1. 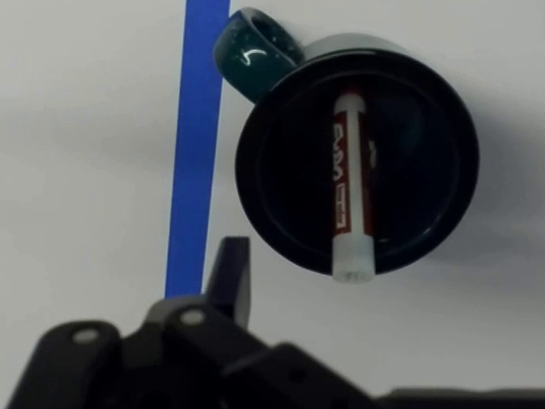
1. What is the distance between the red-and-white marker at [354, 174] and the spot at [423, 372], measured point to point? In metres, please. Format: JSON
{"answer_m": 0.192}
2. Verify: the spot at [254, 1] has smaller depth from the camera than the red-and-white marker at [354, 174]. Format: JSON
{"answer": false}
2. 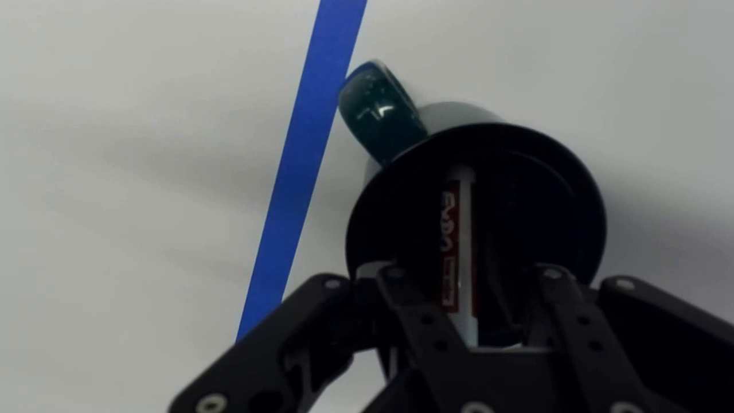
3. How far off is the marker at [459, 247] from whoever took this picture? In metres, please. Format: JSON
{"answer_m": 0.185}
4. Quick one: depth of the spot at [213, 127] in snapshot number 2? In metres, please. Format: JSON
{"answer_m": 0.245}
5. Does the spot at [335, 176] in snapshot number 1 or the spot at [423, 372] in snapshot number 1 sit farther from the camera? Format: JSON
{"answer": "spot at [423, 372] in snapshot number 1"}
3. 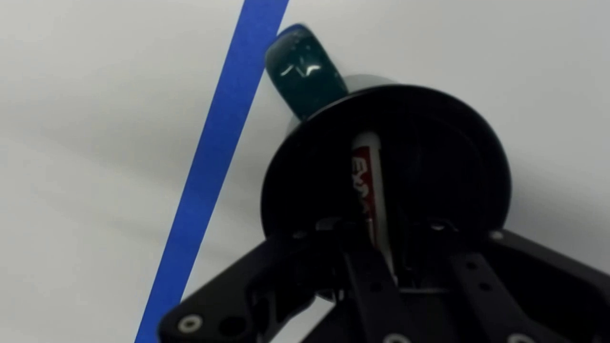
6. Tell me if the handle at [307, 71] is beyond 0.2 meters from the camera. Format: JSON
{"answer": false}
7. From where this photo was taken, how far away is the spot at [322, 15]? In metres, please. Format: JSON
{"answer_m": 0.202}
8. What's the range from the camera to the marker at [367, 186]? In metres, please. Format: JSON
{"answer_m": 0.160}
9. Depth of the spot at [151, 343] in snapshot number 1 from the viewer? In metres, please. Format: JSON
{"answer_m": 0.115}
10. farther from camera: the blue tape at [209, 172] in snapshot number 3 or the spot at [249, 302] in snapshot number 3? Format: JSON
{"answer": "blue tape at [209, 172] in snapshot number 3"}
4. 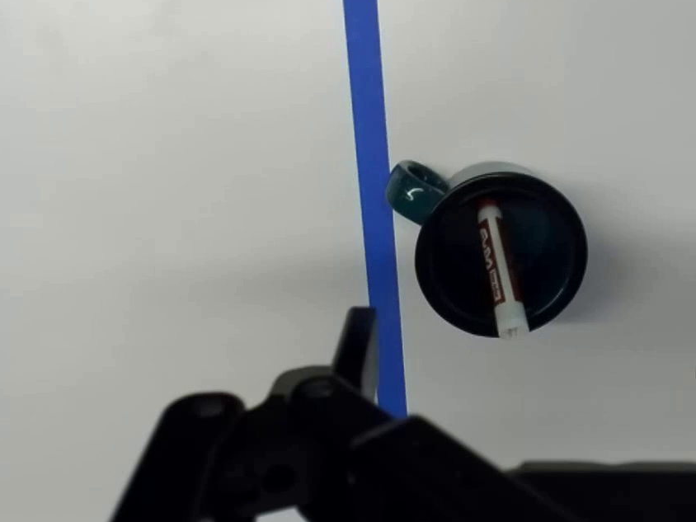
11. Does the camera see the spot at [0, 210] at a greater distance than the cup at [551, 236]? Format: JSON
{"answer": true}
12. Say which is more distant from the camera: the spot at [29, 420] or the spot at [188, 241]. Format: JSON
{"answer": "spot at [29, 420]"}
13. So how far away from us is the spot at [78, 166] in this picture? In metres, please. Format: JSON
{"answer_m": 0.482}
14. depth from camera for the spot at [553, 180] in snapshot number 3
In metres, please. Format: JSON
{"answer_m": 0.238}
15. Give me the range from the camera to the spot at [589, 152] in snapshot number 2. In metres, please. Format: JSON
{"answer_m": 0.243}
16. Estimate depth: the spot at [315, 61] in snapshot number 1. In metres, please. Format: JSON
{"answer_m": 0.237}
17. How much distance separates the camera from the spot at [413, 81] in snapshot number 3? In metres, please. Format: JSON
{"answer_m": 0.214}
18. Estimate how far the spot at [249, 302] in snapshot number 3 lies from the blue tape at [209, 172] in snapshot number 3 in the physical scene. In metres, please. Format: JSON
{"answer_m": 0.158}
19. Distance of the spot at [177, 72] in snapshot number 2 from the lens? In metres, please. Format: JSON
{"answer_m": 0.234}
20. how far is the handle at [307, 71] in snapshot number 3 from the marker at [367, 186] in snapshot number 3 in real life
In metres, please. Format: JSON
{"answer_m": 0.057}
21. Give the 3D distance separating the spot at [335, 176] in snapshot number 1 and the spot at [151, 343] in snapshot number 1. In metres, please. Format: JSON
{"answer_m": 0.169}
